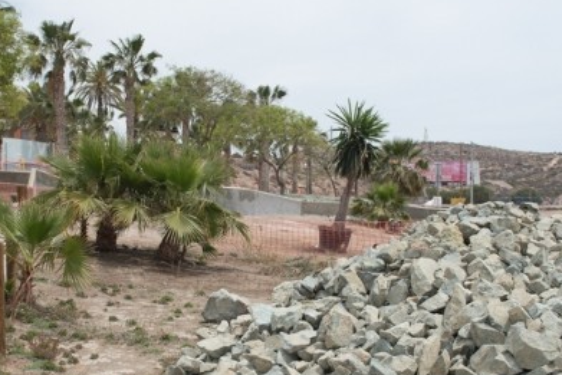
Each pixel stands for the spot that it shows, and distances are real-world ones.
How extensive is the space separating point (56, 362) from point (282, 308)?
2.46 metres

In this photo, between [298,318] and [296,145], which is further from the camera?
[296,145]

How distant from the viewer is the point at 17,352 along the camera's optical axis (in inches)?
338

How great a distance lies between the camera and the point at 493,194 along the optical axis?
69.4 metres

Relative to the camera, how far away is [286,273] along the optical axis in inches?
636

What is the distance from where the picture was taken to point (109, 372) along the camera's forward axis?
27.4ft

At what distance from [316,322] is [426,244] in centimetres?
174

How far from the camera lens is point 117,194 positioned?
615 inches

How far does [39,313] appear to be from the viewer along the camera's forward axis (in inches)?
411

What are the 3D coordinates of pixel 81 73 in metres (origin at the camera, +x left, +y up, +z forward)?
(13.12, 7.45, 56.31)

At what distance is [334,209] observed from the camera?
130ft

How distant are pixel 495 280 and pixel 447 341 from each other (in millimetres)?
1400

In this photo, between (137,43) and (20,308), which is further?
(137,43)

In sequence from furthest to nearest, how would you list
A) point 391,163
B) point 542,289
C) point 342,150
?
point 391,163 → point 342,150 → point 542,289

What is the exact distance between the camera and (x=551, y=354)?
16.1ft

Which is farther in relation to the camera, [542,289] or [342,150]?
[342,150]

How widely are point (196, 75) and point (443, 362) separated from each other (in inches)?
2229

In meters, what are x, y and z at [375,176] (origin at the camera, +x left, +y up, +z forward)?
(-4.10, 0.48, 37.69)

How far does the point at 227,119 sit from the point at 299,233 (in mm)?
34267

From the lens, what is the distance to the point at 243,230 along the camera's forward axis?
53.0 feet

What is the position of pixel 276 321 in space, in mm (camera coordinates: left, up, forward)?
(36, -1139, 7272)

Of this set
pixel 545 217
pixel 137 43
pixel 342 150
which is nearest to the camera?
pixel 545 217

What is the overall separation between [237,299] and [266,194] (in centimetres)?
2890
